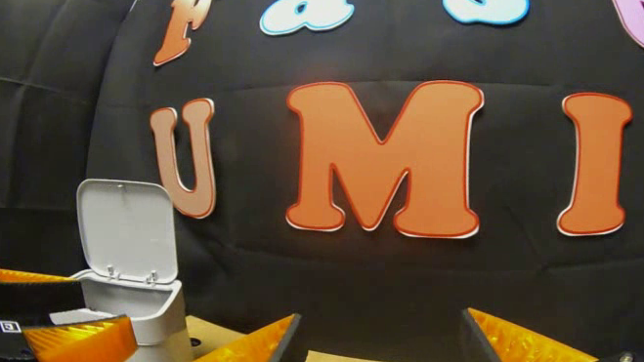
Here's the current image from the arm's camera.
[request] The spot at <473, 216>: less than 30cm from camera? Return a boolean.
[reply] False
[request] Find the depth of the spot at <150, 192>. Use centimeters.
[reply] 48.7cm.
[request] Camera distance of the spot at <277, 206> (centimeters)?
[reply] 62.8cm.
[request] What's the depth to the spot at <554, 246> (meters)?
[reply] 0.429m.
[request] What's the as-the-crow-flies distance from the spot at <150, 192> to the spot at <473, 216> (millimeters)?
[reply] 557mm.
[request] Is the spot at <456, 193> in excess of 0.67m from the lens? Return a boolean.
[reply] False
